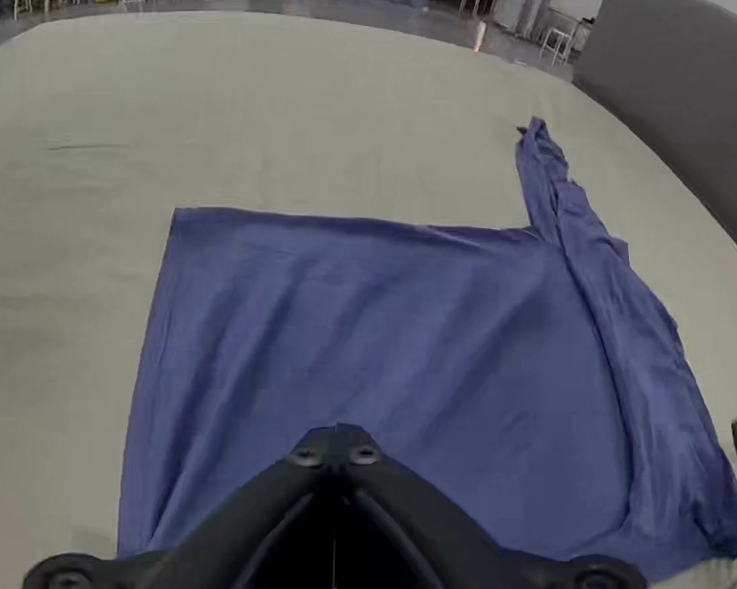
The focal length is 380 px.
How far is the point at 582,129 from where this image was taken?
2.481 feet

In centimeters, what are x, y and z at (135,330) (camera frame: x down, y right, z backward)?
(2.9, -16.5, -23.9)

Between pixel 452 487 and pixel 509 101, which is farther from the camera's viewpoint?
pixel 509 101

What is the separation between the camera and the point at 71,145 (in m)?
0.348

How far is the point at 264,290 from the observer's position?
0.285m

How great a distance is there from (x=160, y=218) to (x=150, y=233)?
2.1 cm

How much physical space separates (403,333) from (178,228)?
0.212 meters

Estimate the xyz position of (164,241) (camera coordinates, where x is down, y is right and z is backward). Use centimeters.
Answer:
(-4.3, -17.4, -29.3)

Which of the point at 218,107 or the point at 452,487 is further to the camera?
the point at 218,107

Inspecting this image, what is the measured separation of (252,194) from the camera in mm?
355

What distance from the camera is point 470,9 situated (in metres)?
5.619

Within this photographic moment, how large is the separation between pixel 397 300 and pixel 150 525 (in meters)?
0.237

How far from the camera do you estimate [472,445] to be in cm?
24.7

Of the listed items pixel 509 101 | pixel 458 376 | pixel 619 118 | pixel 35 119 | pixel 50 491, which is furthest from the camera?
pixel 619 118

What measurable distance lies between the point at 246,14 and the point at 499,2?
6458mm

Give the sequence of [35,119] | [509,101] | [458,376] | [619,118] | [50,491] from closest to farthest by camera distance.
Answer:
[50,491] < [458,376] < [35,119] < [509,101] < [619,118]

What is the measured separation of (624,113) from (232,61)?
1160 mm

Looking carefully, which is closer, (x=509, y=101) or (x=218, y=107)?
(x=218, y=107)

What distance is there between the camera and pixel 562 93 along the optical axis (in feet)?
3.162

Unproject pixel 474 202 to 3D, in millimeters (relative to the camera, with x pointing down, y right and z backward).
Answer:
(-107, 127, -433)

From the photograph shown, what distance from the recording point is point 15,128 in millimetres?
349

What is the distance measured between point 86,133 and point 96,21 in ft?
2.660

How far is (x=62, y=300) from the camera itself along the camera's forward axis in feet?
0.765
